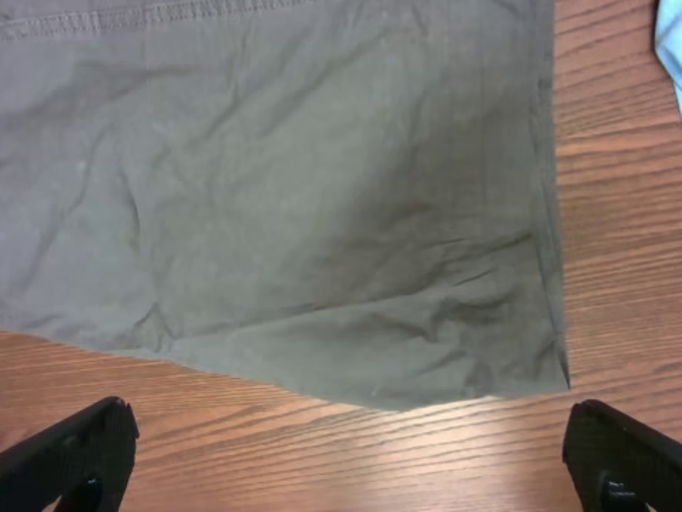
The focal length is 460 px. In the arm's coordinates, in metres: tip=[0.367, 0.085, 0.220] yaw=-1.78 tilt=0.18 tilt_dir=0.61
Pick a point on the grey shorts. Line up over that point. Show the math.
Grey shorts: pixel (228, 186)
Going straight down, the gripper lands at: (396, 203)
Error right in the picture: about -0.118 m
Error up in the picture: about 0.008 m
Picture right, in the arm's axes = (cos(yaw), sin(yaw)) = (cos(-1.78), sin(-1.78)) = (-0.208, -0.978)
Picture up, in the arm's axes = (-sin(yaw), cos(yaw)) = (0.978, -0.208)
Move = error right * picture right + error up * picture up = -0.118 * (-0.208, -0.978) + 0.008 * (0.978, -0.208) = (0.032, 0.114) m
Goal = tip + move = (0.367, 0.085) + (0.032, 0.114) = (0.399, 0.199) m
Length of the move = sqrt(0.032^2 + 0.114^2) = 0.118 m
Lined up before moving (within 0.02 m)? 0.118 >= 0.02, so no
